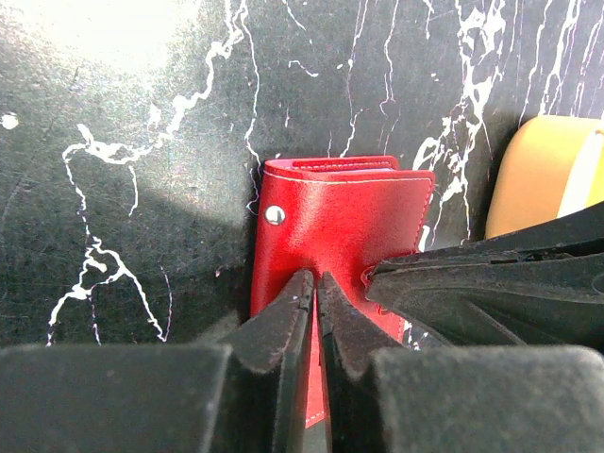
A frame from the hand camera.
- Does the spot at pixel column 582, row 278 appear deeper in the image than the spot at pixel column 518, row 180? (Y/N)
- N
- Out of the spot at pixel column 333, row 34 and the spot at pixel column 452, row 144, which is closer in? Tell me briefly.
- I'd say the spot at pixel column 333, row 34.
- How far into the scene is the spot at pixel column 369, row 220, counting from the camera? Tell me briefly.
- About 15.1 centimeters from the camera.
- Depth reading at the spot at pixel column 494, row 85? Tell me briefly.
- Estimated at 21.9 centimeters.
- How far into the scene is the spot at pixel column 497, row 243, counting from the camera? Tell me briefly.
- It's about 13.6 centimeters away.
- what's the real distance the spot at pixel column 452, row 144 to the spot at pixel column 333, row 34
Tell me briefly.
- Around 9.9 centimeters.
